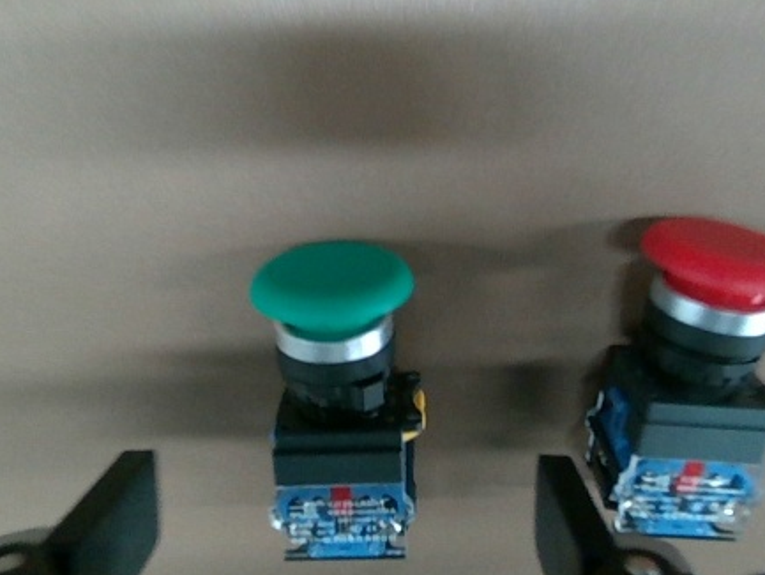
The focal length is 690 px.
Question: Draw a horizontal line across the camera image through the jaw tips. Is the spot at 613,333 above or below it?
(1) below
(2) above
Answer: 2

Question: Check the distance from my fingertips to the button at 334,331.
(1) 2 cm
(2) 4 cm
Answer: 2

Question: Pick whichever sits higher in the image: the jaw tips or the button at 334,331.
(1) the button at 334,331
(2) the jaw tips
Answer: 1

